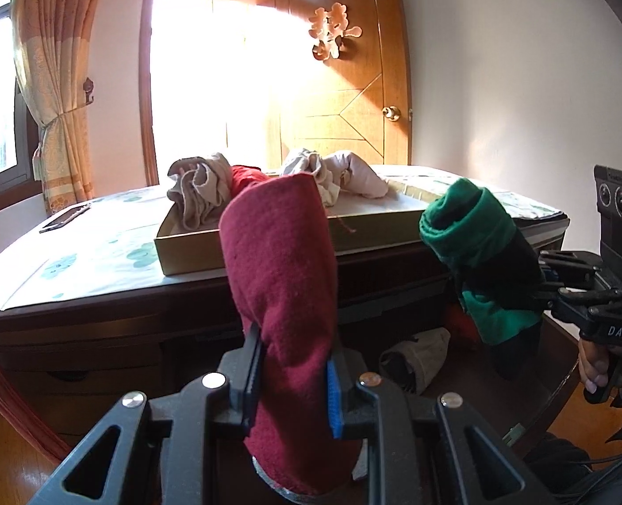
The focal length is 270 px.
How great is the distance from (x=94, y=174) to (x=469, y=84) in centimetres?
148.0

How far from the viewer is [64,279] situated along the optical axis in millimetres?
162

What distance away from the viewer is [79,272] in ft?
0.579

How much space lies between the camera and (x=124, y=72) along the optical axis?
725 millimetres

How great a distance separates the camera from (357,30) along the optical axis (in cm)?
89.2

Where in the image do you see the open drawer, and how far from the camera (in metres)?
(469, 378), 0.251 metres

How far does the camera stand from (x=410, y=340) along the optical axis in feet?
0.853

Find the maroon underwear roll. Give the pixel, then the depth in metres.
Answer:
(278, 285), 0.096 metres

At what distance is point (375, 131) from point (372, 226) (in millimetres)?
1030

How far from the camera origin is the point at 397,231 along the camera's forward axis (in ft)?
0.722

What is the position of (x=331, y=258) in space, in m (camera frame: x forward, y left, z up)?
(0.106, -0.008, -0.002)

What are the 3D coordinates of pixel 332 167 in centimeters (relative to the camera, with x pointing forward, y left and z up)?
(36.7, -3.0, 11.9)

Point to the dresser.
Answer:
(79, 356)

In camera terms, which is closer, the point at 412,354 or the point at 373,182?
the point at 412,354

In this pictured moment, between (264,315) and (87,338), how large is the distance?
16.8cm

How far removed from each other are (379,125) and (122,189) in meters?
1.128

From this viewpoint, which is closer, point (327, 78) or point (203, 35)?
point (327, 78)

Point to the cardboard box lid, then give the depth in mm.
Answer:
[193, 251], 173 mm

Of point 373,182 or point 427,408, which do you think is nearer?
point 427,408

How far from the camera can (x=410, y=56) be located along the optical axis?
0.841 m

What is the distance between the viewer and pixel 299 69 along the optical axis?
3.833 feet
